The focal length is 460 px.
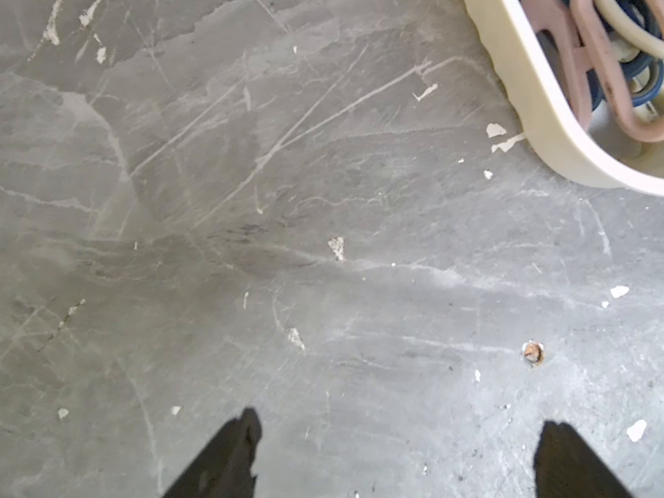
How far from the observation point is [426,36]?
8.72 inches

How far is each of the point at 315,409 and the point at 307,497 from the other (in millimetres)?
35

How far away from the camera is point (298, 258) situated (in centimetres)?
22.5

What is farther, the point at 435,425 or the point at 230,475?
the point at 435,425

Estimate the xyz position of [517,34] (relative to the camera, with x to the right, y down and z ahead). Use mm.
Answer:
(68, -74, 156)

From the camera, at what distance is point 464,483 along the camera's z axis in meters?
0.22

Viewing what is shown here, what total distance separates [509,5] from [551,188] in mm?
93

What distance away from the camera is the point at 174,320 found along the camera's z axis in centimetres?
22.9

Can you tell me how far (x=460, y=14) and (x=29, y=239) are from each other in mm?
231

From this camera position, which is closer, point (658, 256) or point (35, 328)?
point (658, 256)

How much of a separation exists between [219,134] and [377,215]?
3.35 inches

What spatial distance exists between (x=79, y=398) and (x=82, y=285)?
0.05 m

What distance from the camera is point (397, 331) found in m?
0.22

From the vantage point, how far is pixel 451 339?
8.60 inches

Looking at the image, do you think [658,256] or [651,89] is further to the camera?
[658,256]

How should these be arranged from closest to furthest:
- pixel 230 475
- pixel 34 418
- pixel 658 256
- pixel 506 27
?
pixel 230 475 < pixel 506 27 < pixel 658 256 < pixel 34 418

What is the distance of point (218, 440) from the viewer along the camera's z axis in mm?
95

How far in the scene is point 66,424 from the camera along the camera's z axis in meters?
0.23

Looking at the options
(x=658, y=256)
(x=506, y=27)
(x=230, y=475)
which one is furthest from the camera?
(x=658, y=256)

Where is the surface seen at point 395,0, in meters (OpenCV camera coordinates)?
(0.033, -0.119, 0.223)

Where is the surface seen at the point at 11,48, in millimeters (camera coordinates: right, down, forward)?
(-155, -93, 239)

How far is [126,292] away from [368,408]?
0.399ft

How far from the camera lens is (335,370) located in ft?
0.73
